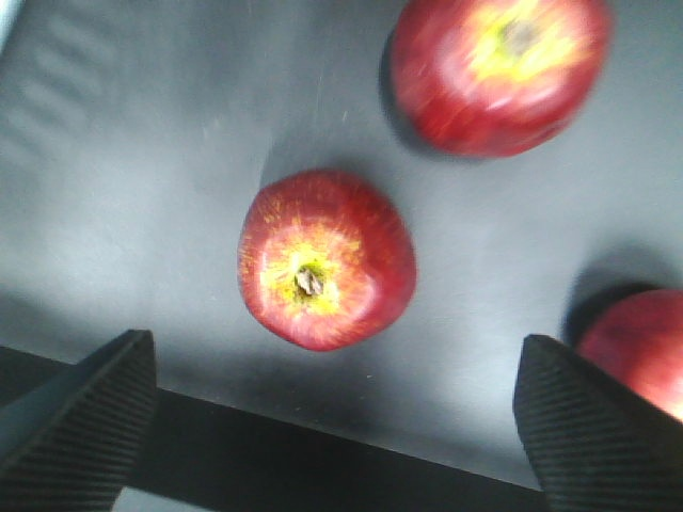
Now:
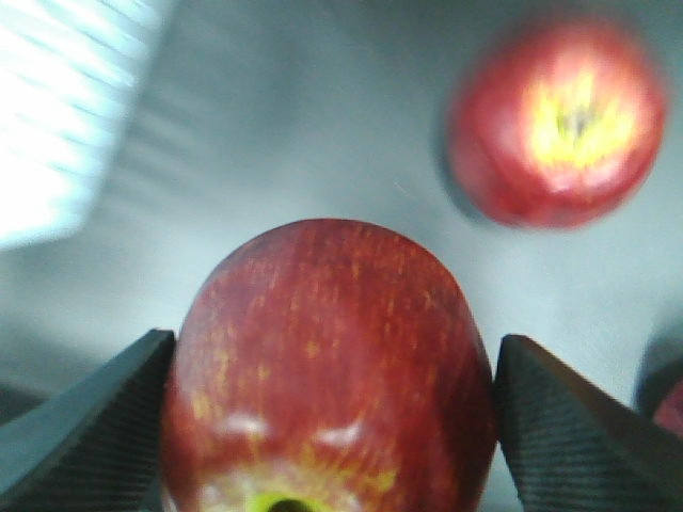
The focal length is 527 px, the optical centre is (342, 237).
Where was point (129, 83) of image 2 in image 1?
out of view
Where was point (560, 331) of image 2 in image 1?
[494, 262]
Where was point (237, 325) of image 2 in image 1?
moved
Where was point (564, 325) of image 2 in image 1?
[498, 257]
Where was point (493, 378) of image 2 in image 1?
on the gripper
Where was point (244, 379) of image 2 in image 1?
moved
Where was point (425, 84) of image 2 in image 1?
out of view
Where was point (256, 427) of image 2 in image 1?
moved
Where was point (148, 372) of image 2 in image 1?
on the gripper
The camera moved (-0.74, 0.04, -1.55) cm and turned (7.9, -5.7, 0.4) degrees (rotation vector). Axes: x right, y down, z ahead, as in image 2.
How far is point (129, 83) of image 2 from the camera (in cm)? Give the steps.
Same point in image 1: out of view, so can't triangulate
Depth ~ 30.3 cm
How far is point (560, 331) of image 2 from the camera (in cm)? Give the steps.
Same point in image 1: (494, 262)
Lens distortion: small
Corrected for the turn = (494, 262) rotated by (-7.9, 5.7, -0.4) degrees = (556, 337)
Shift in y = 337 - 331 = 6 px, too small to triangulate
Depth ~ 26.8 cm
